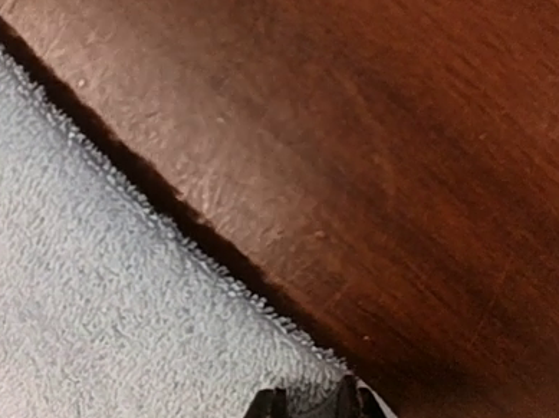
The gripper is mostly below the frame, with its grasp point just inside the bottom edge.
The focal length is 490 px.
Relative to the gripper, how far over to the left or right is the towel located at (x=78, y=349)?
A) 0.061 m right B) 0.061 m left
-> B
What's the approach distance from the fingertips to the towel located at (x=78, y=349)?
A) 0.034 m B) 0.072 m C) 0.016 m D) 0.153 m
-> C
